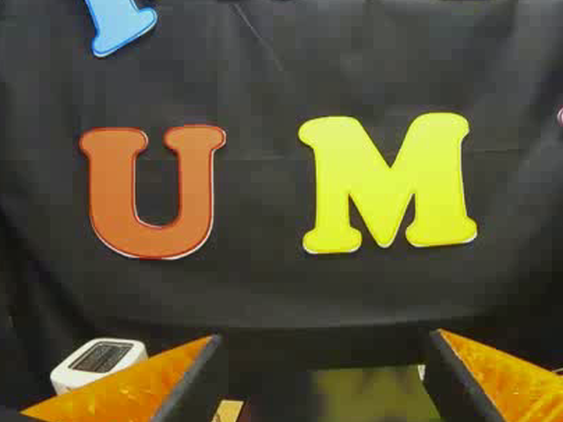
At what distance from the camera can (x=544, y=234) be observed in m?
0.723

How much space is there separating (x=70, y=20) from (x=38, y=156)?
34.2 cm

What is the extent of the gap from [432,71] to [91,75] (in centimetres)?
68.0

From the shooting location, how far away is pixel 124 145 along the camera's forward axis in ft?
2.652

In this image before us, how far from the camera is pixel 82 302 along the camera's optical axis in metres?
0.827

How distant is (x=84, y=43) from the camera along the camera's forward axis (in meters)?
0.812

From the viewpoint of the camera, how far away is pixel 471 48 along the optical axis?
73.9 cm

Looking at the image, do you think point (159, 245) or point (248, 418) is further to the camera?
point (159, 245)

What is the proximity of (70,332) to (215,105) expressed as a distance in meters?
0.620

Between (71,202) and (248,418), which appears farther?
(71,202)

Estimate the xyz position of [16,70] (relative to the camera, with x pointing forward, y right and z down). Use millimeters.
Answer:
(775, -573, -306)

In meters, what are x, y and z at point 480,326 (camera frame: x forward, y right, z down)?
(0.743, 0.357, 0.256)

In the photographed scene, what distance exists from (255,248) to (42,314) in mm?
512

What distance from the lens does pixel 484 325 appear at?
29.22 inches

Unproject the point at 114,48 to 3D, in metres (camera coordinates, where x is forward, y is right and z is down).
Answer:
(0.806, -0.350, -0.361)

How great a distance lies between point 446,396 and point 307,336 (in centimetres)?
68.1

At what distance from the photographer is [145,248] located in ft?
2.651

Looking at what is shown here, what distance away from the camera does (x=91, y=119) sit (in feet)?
2.681

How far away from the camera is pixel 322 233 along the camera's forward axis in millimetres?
775

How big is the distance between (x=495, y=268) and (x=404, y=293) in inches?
6.88
